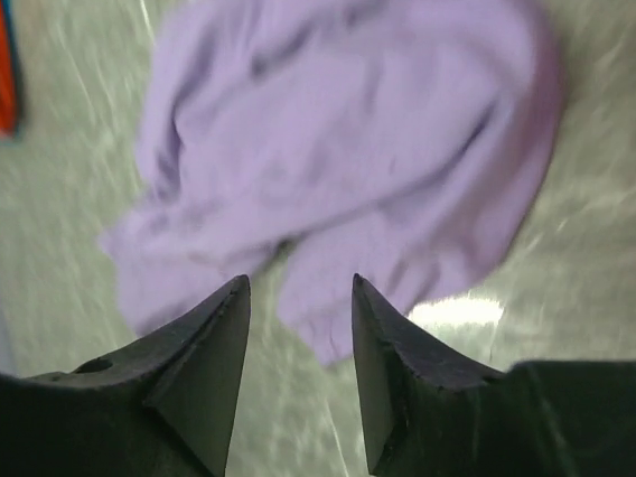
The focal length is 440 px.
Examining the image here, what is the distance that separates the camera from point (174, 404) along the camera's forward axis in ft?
0.240

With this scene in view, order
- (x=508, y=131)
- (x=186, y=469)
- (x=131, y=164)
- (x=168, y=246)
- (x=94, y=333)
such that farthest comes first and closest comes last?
(x=94, y=333) → (x=131, y=164) → (x=168, y=246) → (x=508, y=131) → (x=186, y=469)

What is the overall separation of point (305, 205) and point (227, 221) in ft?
0.200

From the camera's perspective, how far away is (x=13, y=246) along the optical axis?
0.618 meters

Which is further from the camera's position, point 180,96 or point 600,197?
point 180,96

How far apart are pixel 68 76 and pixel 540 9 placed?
468 millimetres

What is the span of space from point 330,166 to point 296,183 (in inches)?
1.01

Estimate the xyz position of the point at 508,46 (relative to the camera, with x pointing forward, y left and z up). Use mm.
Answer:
(236, -103, 104)

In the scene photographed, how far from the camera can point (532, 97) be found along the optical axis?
231 millimetres

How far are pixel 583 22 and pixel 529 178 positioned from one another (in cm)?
8.5

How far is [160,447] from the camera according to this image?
0.221 feet

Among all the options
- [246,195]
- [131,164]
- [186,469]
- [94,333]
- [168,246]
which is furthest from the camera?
[94,333]

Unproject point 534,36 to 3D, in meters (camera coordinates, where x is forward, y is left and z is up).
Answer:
(0.238, -0.118, 0.111)

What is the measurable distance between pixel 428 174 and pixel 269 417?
278 mm

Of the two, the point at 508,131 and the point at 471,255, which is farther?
the point at 471,255

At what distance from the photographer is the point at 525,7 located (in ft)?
0.792

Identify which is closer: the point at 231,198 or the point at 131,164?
the point at 231,198

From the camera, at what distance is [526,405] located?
0.033 meters

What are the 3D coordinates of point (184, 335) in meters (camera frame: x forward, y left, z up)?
(0.093, 0.028, -0.021)

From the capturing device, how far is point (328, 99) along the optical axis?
0.895ft

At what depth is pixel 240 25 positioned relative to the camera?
0.341 m

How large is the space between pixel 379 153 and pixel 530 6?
0.378 ft

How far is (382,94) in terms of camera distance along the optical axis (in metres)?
0.253
